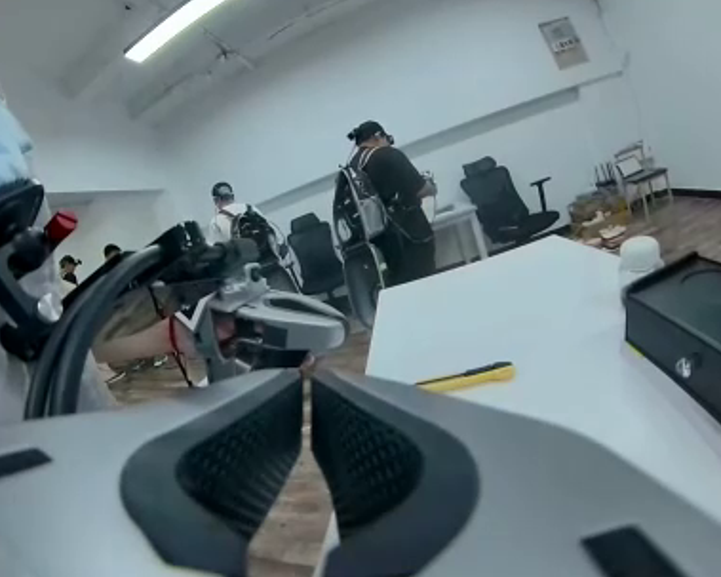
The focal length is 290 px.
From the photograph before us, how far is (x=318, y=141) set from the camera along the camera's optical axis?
2.736 m

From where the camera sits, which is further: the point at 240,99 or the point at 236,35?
the point at 240,99

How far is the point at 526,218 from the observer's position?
2419mm

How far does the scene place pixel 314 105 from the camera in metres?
2.591

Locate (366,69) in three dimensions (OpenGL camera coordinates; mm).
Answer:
(140, 2188, -2418)

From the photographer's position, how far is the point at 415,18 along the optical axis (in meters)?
2.174

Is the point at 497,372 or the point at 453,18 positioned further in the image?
the point at 453,18

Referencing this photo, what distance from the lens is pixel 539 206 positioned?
2.819 meters

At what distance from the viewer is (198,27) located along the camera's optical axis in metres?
1.692

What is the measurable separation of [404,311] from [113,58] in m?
3.251

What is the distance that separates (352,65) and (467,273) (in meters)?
2.716

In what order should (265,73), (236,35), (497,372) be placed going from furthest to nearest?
1. (265,73)
2. (236,35)
3. (497,372)

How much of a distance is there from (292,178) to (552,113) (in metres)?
2.893

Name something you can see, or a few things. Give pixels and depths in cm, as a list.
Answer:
- knife (465, 376): 43.6 cm

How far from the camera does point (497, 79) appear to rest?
2.354 metres

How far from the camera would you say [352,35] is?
7.490 feet

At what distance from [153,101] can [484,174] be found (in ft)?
12.323

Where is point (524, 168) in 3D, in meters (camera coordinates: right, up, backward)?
(1.736, 1.151, -2.700)
